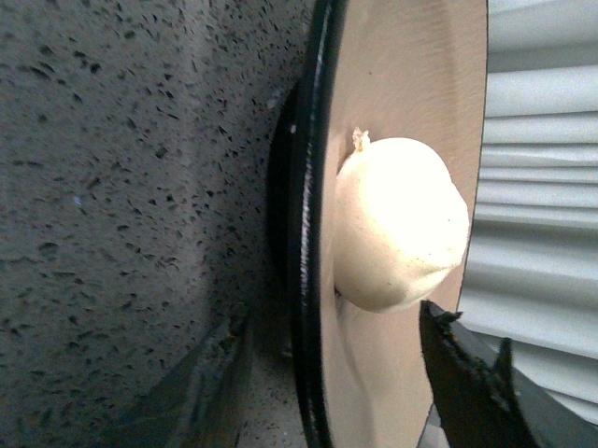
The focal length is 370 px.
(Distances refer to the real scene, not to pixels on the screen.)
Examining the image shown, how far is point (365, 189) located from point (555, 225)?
0.524 metres

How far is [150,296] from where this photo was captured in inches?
3.57

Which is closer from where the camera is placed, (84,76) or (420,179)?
(84,76)

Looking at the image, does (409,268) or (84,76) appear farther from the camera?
(409,268)

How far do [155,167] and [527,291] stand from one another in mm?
629

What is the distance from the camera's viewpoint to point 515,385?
0.221ft

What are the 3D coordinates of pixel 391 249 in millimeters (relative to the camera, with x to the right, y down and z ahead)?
(25, 6, 101)

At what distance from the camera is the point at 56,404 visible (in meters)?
0.074

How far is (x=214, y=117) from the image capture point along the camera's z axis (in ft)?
0.336

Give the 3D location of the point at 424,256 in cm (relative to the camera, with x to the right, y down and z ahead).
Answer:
(3.4, 0.8, 10.2)

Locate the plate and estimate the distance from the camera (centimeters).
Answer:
(313, 140), 5.3 centimeters

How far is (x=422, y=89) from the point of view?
176 mm

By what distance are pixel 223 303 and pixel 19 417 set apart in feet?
0.182

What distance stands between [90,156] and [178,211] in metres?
0.026

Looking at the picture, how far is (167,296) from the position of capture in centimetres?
9.5

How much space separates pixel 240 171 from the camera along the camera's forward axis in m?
0.114

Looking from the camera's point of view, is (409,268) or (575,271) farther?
(575,271)

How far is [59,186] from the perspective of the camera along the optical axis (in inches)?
2.76
